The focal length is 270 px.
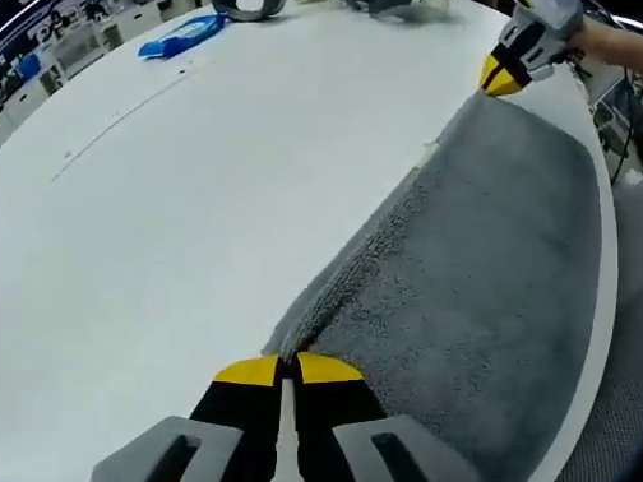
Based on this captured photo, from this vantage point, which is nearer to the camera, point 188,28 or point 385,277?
point 385,277

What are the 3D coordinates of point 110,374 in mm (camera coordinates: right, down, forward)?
(-128, 86, 114)

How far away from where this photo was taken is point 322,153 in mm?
196

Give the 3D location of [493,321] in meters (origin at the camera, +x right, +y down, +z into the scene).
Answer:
(0.096, 0.045, 0.124)

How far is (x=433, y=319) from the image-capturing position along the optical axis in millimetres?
128

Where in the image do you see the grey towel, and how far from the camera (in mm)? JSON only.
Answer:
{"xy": [486, 278], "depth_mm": 136}

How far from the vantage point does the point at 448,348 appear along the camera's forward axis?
119mm

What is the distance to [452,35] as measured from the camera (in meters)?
0.384

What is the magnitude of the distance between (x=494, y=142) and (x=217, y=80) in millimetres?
308

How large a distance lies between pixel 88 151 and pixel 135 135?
8.0 cm

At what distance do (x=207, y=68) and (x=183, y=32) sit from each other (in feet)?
0.684

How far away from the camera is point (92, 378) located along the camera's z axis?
110 mm

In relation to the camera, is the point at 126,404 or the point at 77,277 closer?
the point at 126,404

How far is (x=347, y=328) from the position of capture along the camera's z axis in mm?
127

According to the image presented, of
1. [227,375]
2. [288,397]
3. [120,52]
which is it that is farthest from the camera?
[120,52]

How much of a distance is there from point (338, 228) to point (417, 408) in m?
0.112

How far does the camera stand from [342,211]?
17.0cm

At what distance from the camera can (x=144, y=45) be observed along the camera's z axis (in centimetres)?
33.6
